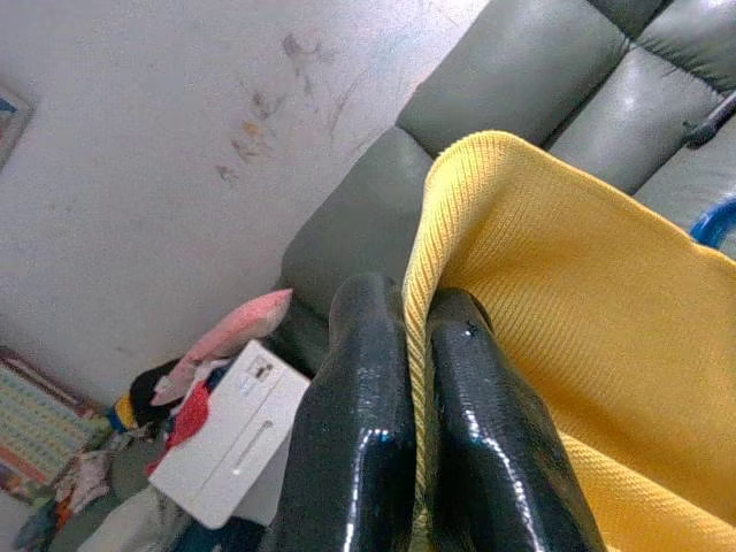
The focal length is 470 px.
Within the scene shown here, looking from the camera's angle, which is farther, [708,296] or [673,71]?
[673,71]

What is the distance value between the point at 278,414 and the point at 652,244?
997 mm

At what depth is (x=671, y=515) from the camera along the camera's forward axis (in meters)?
0.098

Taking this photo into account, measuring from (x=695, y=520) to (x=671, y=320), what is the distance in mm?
43

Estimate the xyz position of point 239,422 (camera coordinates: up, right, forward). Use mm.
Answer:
(-323, -279, 1012)

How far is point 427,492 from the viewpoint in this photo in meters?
0.063

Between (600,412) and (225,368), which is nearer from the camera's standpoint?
(600,412)

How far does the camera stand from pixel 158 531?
101.2 centimetres

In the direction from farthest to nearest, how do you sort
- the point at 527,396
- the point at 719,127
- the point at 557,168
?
the point at 719,127 > the point at 557,168 > the point at 527,396

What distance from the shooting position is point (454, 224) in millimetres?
83

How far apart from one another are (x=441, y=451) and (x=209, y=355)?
121.6 cm

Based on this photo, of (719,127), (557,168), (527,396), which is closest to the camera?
(527,396)

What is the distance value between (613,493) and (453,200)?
73 millimetres

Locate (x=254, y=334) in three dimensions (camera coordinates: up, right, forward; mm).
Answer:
(-151, -285, 1174)

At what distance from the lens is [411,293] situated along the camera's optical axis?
0.077 m

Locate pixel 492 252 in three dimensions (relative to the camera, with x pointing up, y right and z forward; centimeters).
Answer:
(0.5, 2.6, 9.7)

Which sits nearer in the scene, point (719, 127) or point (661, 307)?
point (661, 307)

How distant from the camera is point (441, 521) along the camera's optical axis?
2.41 inches

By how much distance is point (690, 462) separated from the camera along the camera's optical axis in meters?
0.113

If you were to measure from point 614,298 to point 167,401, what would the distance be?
133.2 centimetres

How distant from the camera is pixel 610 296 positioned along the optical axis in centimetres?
10.7

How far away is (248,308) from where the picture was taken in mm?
1178

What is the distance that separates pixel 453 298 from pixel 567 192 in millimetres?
36
